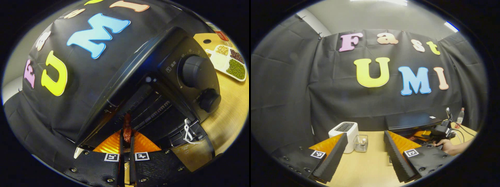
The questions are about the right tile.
Question: Give the depth of the black electric oven @ (412, 120) relative to the camera.
Answer: Maybe 462 millimetres.

Question: At what distance from the camera does the white toaster @ (352, 132) appear?
Answer: That's 415 millimetres.

Question: what is distance of the point at (409, 90) to the camera
Answer: 763 millimetres.

Question: From where this photo was taken, how far away is the point at (327, 124)?
Answer: Estimated at 671 millimetres.

Question: The point at (416, 82) is less than 1000 millimetres from camera, true? Yes or no?
Answer: Yes.

Question: what depth is the point at (403, 76) at
Answer: 772 millimetres.

Question: Distance of the point at (402, 130) from the lens?
Answer: The point at (402, 130) sits about 380 millimetres away.

Question: For this image, is the camera closer to the point at (346, 69) or not, when compared with the point at (330, 148)? Yes or no?
Answer: No.

